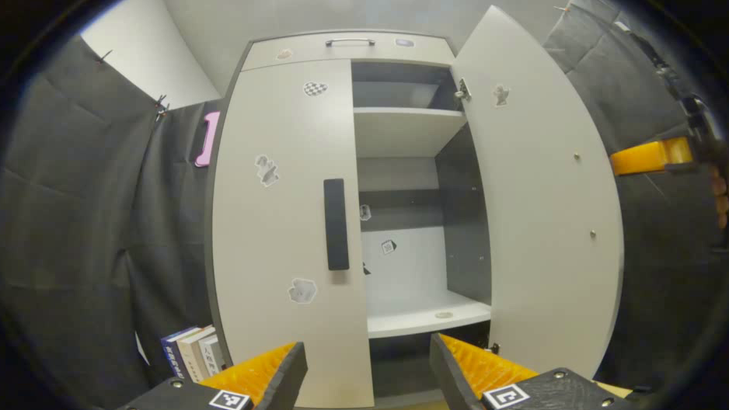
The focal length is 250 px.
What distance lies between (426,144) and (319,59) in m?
0.38

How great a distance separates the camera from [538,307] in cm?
28.6

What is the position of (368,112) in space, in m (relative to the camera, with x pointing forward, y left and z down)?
(0.476, -0.009, -0.213)

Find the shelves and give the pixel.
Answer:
(408, 122)

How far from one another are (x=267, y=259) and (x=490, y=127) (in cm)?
48.0

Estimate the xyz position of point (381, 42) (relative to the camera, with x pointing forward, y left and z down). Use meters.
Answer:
(0.520, -0.045, -0.485)

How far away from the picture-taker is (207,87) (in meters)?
1.88

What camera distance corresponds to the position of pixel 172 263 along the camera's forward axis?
80.9 cm

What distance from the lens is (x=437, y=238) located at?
0.72 m

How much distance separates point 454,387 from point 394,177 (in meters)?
0.69

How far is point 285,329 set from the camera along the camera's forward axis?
1.197ft

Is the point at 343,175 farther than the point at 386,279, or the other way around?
the point at 386,279

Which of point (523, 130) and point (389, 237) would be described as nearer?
point (523, 130)

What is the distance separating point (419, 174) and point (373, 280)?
1.274 ft

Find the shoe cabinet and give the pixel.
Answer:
(350,53)

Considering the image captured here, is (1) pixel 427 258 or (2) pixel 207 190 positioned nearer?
(2) pixel 207 190

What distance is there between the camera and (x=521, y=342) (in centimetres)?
30.7

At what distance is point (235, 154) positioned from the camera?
0.42 meters

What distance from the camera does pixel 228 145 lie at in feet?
1.41
